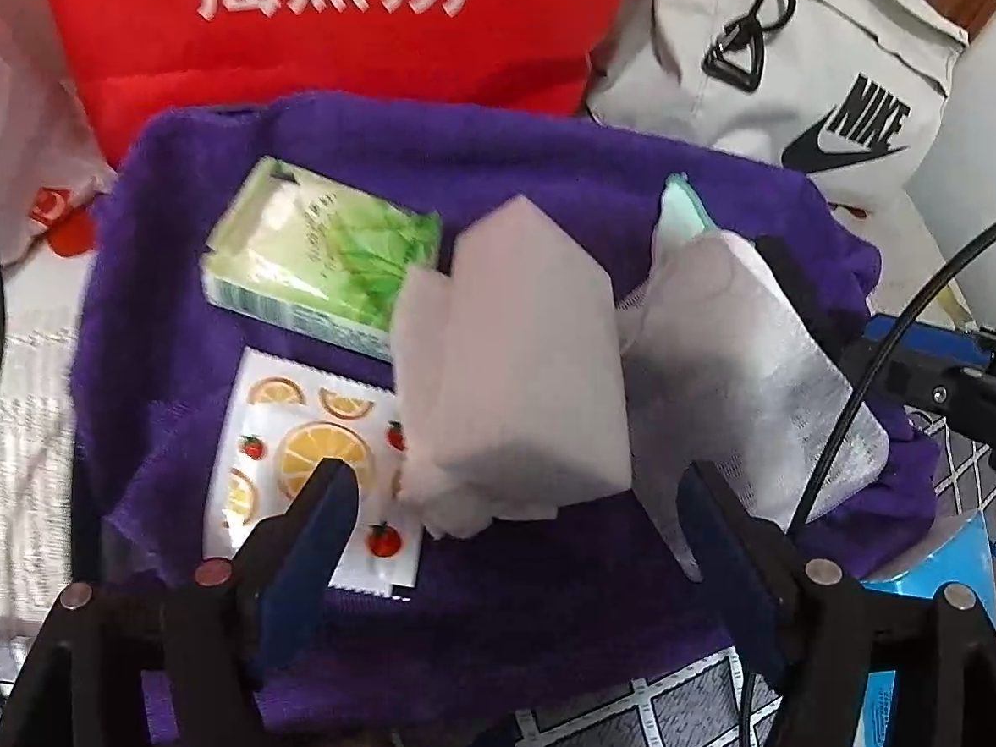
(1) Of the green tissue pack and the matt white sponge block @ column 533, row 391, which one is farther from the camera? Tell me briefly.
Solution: The green tissue pack is the farther one.
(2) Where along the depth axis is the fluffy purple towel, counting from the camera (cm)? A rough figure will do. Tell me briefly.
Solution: Its depth is about 14 cm.
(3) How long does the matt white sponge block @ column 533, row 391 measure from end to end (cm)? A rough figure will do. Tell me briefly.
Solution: Estimated 9 cm.
